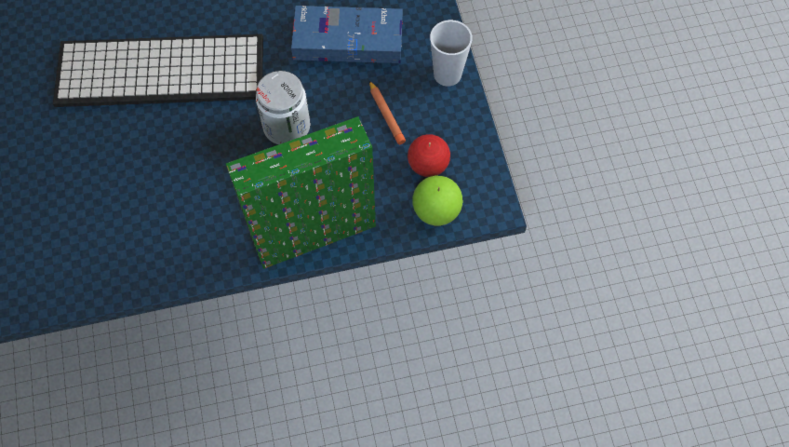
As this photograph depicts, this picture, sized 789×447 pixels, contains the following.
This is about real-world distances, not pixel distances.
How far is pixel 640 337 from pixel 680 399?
0.516 ft

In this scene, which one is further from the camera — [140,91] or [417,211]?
[140,91]

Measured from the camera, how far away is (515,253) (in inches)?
84.11

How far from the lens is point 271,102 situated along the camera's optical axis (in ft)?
4.806

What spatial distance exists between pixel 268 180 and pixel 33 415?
3.505 feet

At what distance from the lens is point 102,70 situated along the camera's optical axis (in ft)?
5.270

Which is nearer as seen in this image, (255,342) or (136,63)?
(136,63)

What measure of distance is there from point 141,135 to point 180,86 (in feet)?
0.357

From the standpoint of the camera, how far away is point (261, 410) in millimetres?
1986

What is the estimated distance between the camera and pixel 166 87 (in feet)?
5.225

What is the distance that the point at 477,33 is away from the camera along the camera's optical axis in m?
2.389

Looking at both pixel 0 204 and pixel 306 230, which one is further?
pixel 0 204

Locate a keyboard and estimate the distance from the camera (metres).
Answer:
[158, 70], 1.610 metres

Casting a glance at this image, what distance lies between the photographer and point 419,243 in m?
1.492

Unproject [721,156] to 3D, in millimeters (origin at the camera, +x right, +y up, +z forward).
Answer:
(795, 162, 2241)

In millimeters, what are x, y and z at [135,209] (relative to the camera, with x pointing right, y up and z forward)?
(-426, 22, 1515)

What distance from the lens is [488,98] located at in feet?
7.574

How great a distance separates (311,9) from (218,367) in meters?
0.831
